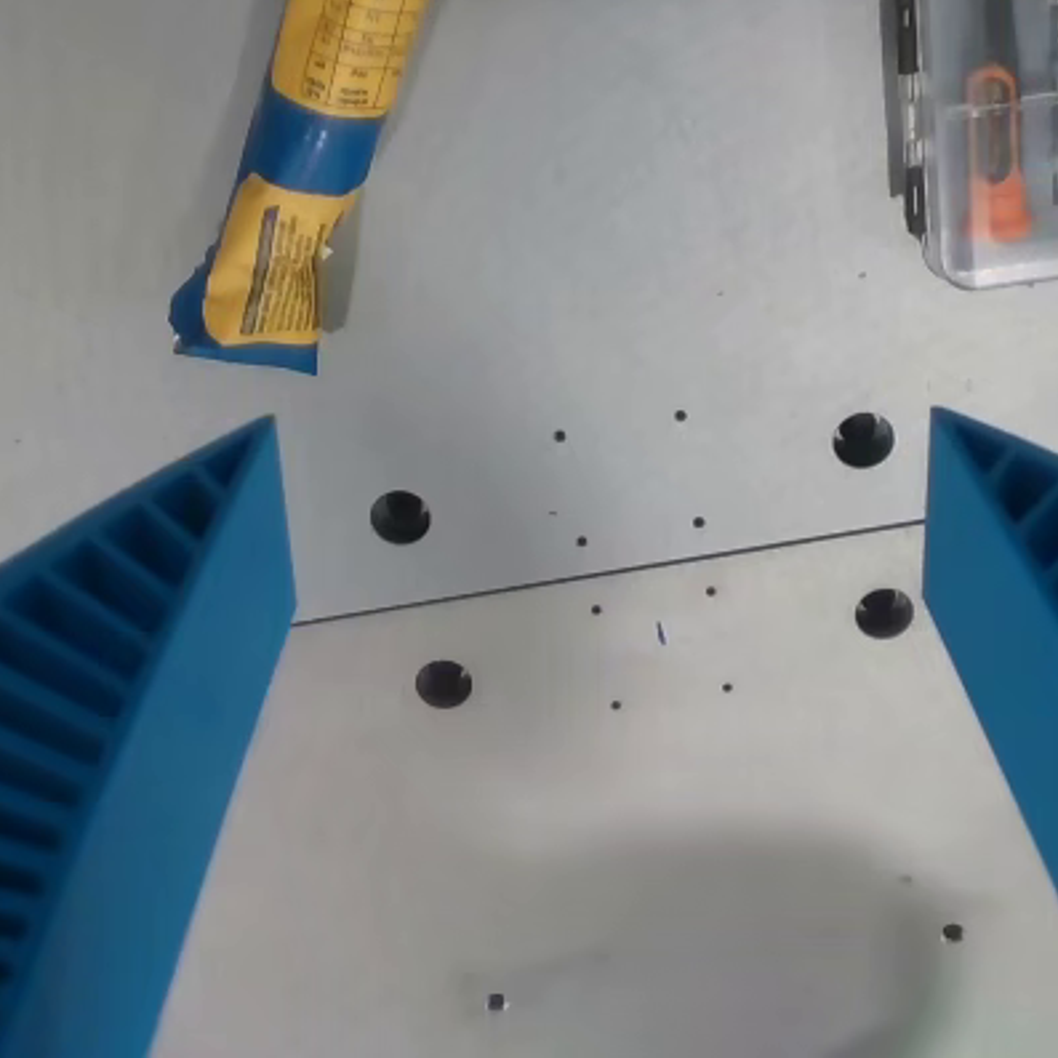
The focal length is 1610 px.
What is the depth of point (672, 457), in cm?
48.4
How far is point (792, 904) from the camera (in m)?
0.56
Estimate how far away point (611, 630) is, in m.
0.51
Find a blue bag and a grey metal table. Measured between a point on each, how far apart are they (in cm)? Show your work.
Blue bag: at (337, 67), depth: about 39.5 cm
Grey metal table: at (638, 179), depth: about 44.6 cm
Gap in the image plane: about 7.7 cm
Depth gap = 44.6 - 39.5 = 5.1 cm
Total distance = sqrt(gap in the image plane^2 + depth gap^2) = sqrt(7.7^2 + 5.1^2) = 9.2 cm
